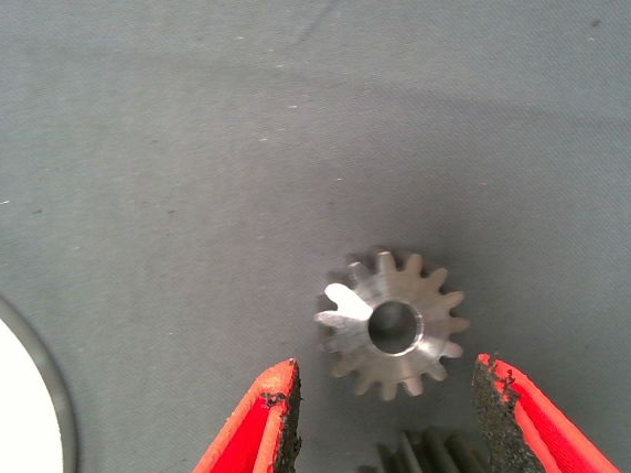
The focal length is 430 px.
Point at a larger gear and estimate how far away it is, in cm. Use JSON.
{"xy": [384, 291], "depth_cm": 11.7}
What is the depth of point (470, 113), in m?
0.139
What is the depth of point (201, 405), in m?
0.144
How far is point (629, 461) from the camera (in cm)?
15.6
